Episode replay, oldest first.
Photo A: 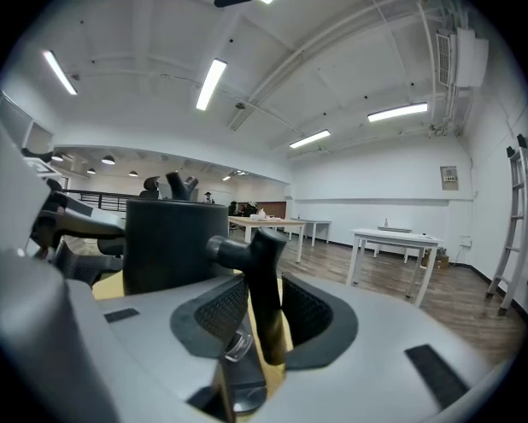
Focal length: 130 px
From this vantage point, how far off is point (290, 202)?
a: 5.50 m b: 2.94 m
a
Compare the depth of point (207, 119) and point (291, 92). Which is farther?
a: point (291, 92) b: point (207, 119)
b
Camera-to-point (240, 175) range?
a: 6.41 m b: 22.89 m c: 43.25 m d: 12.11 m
a
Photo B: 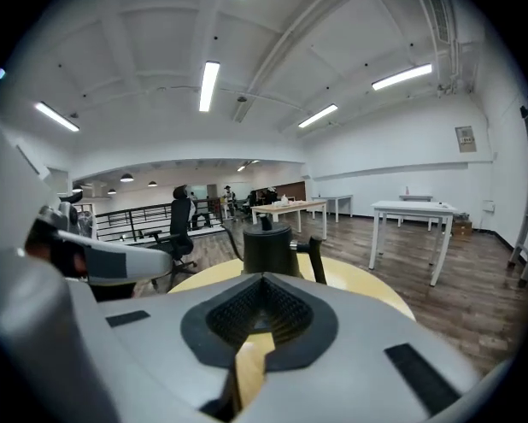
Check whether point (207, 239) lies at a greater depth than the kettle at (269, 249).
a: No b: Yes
b
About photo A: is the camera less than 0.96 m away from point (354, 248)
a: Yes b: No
b
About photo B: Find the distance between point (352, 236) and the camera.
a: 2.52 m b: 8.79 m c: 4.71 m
a
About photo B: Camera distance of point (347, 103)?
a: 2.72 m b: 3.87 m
a
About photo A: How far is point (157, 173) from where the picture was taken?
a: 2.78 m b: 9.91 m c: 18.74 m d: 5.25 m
d
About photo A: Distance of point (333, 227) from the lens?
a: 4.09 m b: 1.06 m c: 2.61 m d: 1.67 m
a
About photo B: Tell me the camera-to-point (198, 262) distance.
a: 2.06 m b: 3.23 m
a
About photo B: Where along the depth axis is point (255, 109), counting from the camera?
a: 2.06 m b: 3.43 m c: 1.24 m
b
